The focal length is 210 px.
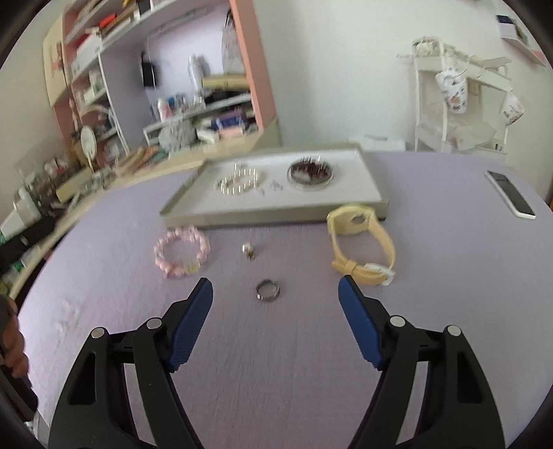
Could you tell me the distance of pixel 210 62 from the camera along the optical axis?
0.658 metres

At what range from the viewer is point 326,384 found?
0.373 feet

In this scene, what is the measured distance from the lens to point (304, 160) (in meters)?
0.350

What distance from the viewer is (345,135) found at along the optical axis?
0.820 metres

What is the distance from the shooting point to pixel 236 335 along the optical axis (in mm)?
156

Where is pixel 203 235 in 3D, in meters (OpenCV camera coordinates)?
(-0.089, 0.013, 0.251)

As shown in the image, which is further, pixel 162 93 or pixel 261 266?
pixel 162 93

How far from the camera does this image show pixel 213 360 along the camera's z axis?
139 mm

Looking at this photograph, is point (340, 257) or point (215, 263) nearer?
point (340, 257)

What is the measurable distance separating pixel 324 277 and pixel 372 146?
77.0 cm

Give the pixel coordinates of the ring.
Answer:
(267, 290)

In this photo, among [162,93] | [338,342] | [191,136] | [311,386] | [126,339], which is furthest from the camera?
[162,93]

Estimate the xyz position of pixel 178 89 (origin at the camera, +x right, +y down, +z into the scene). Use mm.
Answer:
(-435, -602, 741)

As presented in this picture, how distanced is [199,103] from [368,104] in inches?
25.52

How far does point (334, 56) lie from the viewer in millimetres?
604

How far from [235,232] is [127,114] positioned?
0.878m

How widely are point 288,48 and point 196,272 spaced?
32.98 inches

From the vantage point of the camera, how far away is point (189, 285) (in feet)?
0.666
